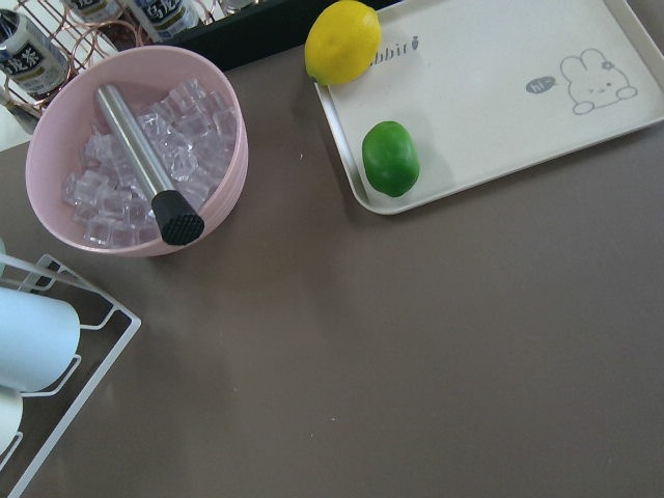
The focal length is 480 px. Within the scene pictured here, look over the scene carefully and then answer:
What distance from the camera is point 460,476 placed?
1.235 feet

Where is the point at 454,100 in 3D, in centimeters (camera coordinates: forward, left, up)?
(46.9, -11.9, 14.7)

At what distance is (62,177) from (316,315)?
0.268 m

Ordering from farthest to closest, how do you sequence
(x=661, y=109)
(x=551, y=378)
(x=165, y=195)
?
(x=661, y=109) → (x=551, y=378) → (x=165, y=195)

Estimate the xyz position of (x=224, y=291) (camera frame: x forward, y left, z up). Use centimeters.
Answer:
(45.5, 10.2, -3.7)

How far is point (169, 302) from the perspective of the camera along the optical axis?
461mm

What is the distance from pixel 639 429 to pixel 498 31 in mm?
380

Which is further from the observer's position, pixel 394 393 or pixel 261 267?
pixel 261 267

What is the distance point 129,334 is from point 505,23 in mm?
478

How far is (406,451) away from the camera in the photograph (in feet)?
1.274

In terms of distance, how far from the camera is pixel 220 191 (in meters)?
0.380

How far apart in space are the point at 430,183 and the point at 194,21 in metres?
0.327

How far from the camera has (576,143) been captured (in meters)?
0.435

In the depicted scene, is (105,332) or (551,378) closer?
(551,378)

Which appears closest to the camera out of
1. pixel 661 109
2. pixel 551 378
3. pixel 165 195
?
pixel 165 195

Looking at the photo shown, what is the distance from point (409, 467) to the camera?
0.385 metres

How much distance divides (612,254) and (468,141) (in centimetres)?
15.9

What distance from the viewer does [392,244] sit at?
0.440 metres

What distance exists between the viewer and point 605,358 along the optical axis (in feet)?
1.255

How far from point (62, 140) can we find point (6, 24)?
17.2 cm

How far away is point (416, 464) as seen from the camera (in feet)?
1.261

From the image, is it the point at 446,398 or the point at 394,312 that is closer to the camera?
the point at 446,398

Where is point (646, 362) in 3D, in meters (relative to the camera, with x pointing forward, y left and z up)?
(0.376, -0.246, -0.087)
